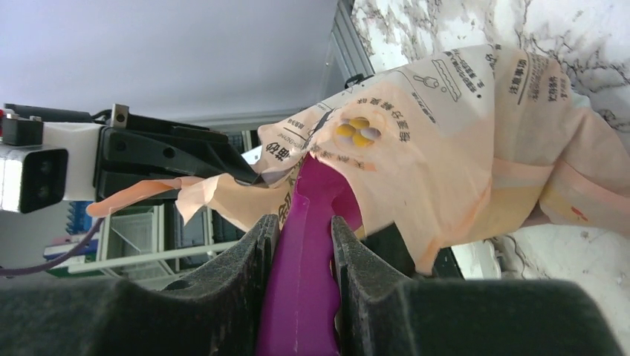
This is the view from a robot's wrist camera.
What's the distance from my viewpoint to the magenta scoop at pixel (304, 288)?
~91 mm.
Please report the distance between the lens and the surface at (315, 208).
~136 mm.
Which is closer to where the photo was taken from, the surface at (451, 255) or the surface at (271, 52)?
The surface at (451, 255).
